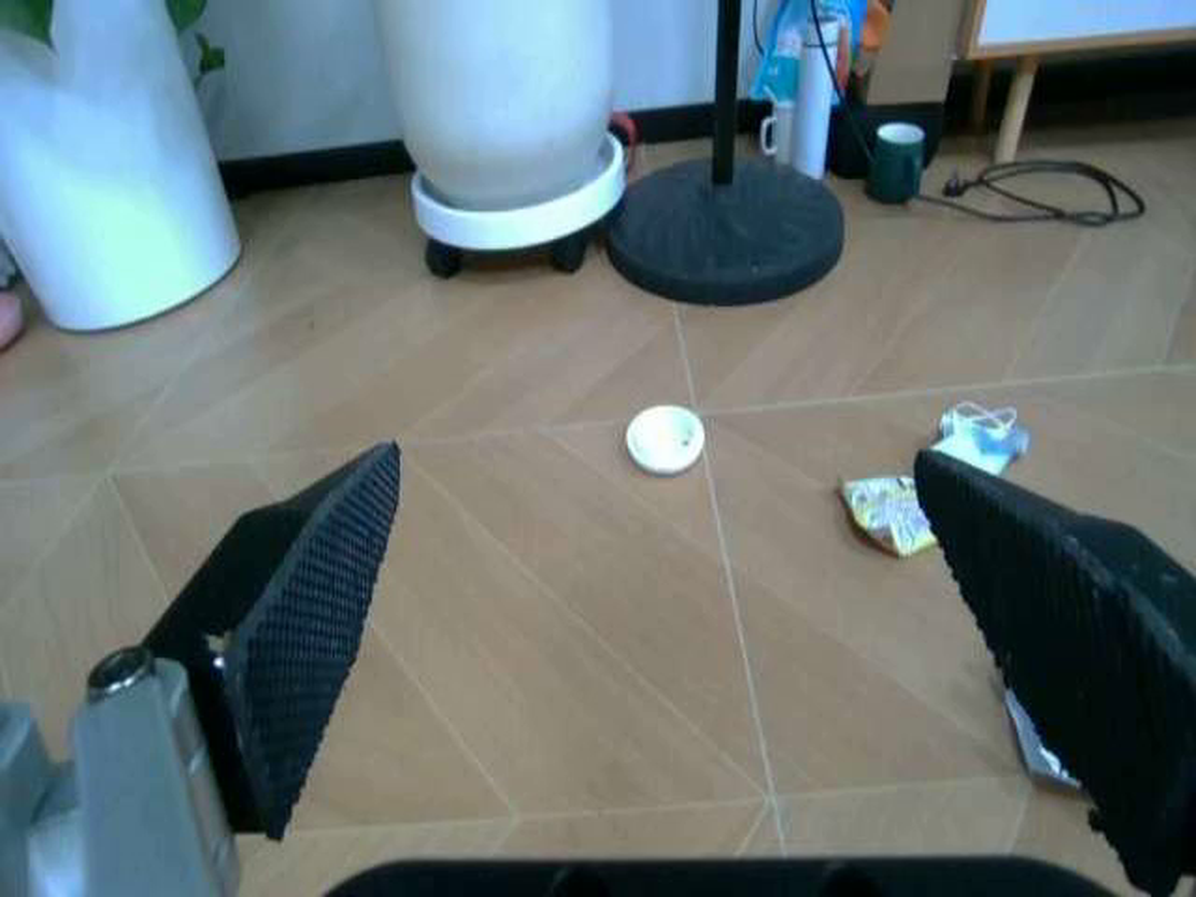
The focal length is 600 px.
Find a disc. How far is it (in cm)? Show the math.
Location: (664, 440)
Endpoints: (625, 440), (705, 440)
Span in the image = 705 - 625 = 80 px
True span: about 9.7 cm
Depth = focal length * true span / span in the image = 600 * 9.7 / 80 = 72.8 cm
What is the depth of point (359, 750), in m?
0.53
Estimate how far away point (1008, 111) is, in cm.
115.3
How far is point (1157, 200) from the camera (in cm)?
104.4
